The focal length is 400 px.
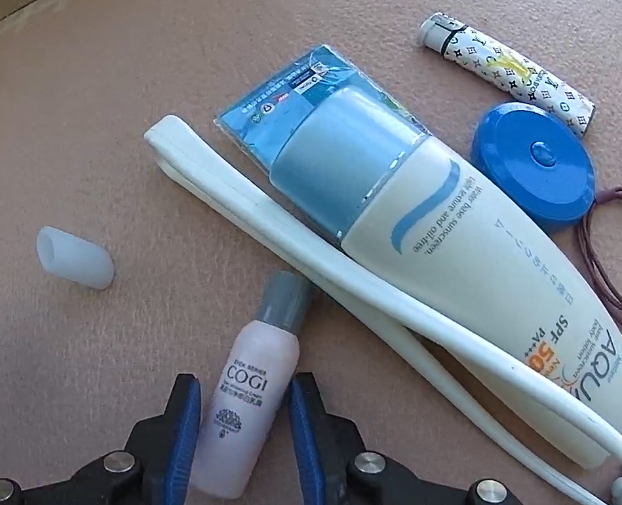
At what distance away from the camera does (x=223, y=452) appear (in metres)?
0.104

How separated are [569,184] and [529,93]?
0.044 metres

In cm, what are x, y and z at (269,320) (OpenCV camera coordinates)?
(-1.2, 2.0, 11.9)

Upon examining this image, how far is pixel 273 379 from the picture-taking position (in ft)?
0.365

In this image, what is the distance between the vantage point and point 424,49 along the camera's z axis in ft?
0.527

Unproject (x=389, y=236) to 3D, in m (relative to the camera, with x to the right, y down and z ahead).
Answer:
(0.020, -0.004, 0.102)

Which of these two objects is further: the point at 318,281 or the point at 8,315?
the point at 8,315

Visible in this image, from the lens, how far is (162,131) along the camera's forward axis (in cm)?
13.9

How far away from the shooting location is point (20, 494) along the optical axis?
5.3 cm

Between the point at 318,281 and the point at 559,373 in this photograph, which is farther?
the point at 318,281

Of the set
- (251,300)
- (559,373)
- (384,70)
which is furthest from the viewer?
(384,70)

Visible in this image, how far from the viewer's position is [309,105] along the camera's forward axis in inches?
5.78

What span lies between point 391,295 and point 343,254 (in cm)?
2.0

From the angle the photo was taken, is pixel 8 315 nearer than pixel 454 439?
No

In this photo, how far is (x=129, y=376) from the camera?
133 millimetres

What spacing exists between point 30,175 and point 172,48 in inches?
3.99

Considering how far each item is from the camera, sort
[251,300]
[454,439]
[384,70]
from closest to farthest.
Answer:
[454,439] → [251,300] → [384,70]

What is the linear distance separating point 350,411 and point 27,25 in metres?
0.361

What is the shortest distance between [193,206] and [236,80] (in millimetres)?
64

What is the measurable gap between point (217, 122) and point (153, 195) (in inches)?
1.57

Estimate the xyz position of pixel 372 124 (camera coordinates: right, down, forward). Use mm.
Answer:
(18, -36, 108)

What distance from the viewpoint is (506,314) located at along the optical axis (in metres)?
0.094

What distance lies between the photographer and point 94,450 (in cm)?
12.5
